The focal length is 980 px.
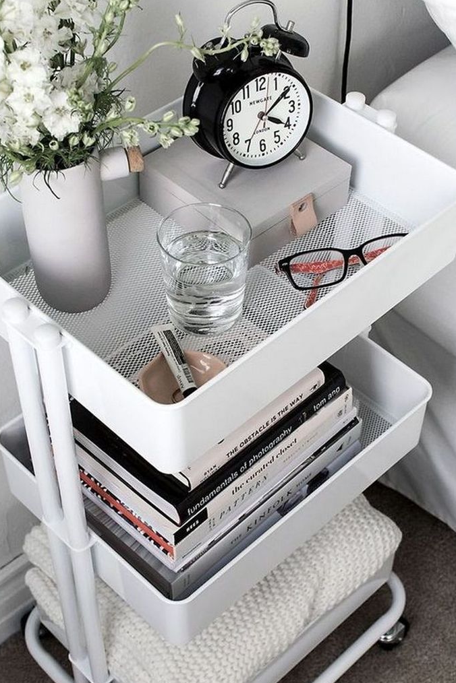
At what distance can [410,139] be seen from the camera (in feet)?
4.01

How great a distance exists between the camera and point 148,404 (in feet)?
2.29

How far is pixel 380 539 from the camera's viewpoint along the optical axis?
46.4 inches

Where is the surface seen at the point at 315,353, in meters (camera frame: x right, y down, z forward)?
(0.07, 0.01, 0.83)

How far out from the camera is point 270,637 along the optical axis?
1.09m

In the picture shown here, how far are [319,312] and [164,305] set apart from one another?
16 centimetres

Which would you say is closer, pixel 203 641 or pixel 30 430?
pixel 30 430

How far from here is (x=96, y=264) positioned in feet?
2.72

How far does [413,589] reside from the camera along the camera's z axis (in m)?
1.42

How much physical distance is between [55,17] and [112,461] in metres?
0.41

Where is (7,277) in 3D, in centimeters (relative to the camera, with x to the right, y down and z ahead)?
(-20, -6, 89)

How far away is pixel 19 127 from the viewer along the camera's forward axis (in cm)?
66

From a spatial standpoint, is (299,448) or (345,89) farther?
(345,89)

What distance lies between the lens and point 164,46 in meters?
1.02

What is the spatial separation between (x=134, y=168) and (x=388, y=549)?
24.2 inches

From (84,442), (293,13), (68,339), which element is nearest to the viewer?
(68,339)

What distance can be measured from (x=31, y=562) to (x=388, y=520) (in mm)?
450

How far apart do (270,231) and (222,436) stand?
22 centimetres

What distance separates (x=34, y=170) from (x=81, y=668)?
2.21 feet

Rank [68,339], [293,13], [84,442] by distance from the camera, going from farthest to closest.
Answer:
[293,13]
[84,442]
[68,339]

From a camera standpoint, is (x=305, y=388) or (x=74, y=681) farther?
(x=74, y=681)

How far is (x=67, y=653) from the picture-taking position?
1.34m

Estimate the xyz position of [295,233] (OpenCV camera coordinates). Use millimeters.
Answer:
(63, -102, 922)
